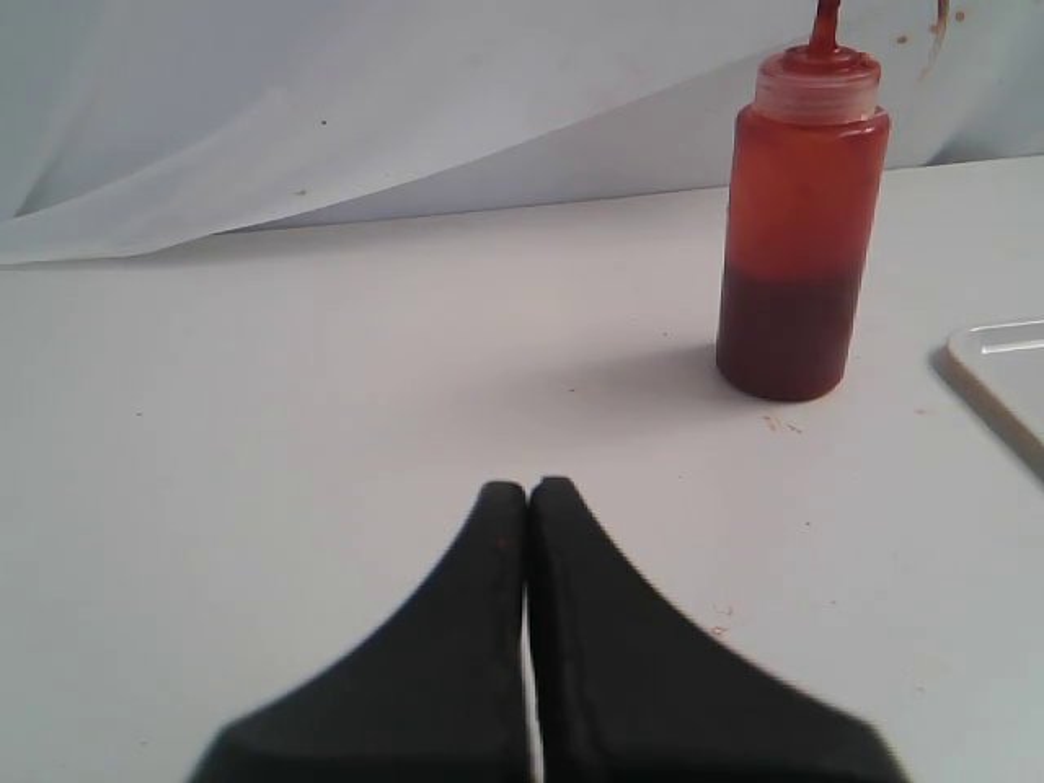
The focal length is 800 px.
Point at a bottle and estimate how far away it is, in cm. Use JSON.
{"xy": [800, 245], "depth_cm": 40.6}
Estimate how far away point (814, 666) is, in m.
0.313
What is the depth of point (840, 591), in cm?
34.2
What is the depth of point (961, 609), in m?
0.331
